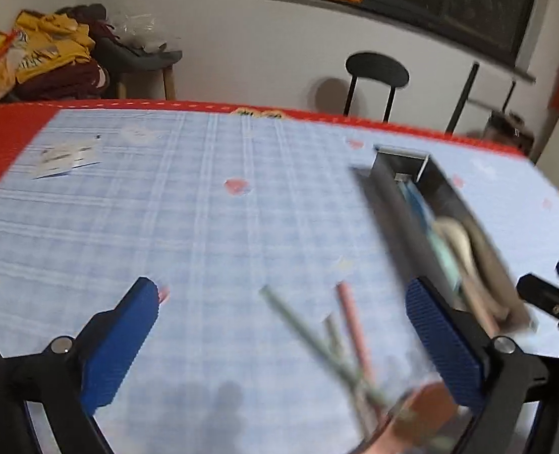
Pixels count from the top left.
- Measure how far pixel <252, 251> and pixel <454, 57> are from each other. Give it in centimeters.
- Roughly 144.4 cm.
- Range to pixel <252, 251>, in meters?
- Pixel <252, 251> sits about 0.279 m away.
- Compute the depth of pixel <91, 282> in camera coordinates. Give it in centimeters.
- Estimated at 22.1 cm.
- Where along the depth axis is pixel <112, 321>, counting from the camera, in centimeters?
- Approximately 7.9 cm.
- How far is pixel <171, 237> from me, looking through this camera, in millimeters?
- Roughly 273 mm from the viewpoint.
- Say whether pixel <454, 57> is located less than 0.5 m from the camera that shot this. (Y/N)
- N
